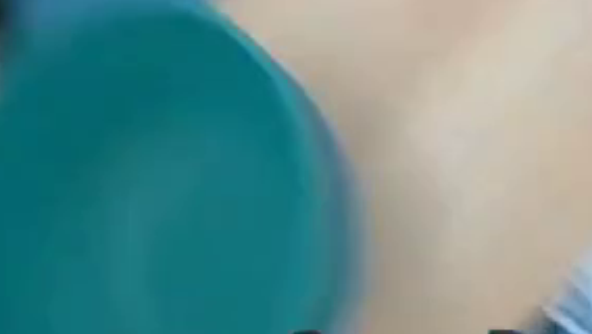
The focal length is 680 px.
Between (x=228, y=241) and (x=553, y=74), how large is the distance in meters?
0.144

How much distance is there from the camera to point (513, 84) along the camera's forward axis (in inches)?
10.52

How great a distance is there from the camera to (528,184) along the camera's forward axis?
0.256 metres

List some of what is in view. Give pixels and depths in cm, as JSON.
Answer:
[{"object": "green bowl", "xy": [140, 239], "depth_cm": 27.9}]

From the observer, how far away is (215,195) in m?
0.275

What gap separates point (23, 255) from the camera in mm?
262

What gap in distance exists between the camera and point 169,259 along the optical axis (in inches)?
10.88

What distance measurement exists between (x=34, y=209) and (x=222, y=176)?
0.072m

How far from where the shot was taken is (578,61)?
0.262 m

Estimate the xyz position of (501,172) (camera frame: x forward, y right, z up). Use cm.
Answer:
(26.1, 8.1, -0.2)

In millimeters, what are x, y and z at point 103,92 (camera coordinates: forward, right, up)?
(260, -71, 27)

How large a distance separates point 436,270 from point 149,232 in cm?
11.7

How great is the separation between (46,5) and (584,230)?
409mm

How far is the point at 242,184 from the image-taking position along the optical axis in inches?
10.67

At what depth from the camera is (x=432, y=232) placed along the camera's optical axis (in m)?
0.263
